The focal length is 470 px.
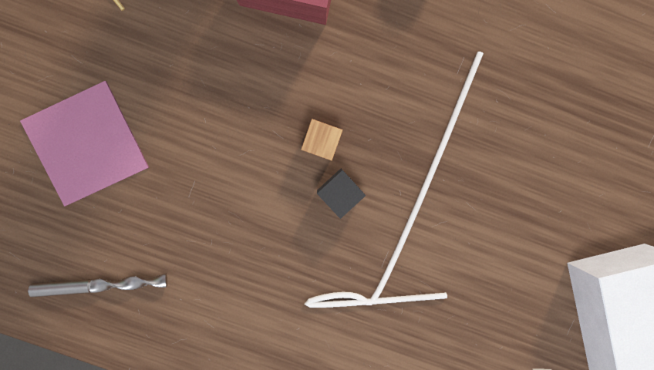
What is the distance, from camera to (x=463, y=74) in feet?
1.342

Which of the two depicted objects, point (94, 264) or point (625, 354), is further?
point (94, 264)

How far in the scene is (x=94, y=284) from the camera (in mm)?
414

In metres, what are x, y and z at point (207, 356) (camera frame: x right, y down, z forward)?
(-0.110, 0.159, 0.431)

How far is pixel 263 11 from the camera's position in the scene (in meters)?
0.402

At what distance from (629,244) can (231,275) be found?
364 millimetres

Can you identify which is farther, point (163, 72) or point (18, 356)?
point (18, 356)

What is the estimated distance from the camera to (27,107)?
407 mm

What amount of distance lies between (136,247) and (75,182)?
7.8 cm

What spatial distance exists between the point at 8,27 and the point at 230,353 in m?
0.347

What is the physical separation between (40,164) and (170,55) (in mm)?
150

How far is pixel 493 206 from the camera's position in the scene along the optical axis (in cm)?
42.0

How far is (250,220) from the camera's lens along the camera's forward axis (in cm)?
41.9

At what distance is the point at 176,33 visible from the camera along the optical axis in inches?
15.86

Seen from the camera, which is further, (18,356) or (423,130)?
(18,356)

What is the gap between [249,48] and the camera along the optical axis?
405mm

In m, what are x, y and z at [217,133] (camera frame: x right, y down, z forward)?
(-0.097, -0.045, 0.411)

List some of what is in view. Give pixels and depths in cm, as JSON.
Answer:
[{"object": "block", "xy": [340, 193], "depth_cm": 38.8}, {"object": "tile", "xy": [85, 143], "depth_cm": 40.8}, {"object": "box", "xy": [616, 307], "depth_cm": 37.9}]
